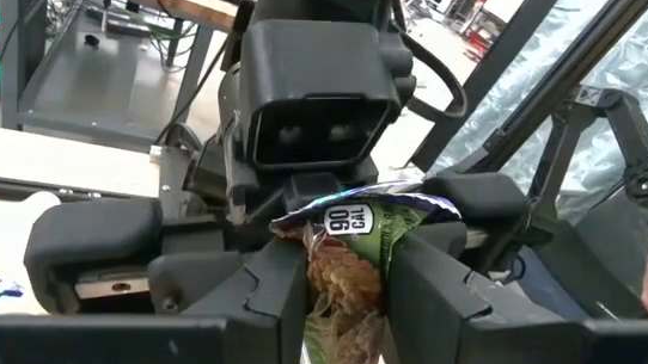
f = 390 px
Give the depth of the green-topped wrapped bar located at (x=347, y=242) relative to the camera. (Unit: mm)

The depth is 85 mm.

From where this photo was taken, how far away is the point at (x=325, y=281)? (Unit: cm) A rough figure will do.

Around 9 cm.

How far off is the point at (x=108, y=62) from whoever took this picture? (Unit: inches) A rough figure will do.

About 73 in from the camera.

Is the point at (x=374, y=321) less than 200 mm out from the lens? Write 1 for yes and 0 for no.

1

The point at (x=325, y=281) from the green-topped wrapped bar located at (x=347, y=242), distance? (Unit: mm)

Estimated: 10 mm.

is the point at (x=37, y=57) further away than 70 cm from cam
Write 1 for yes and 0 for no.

1

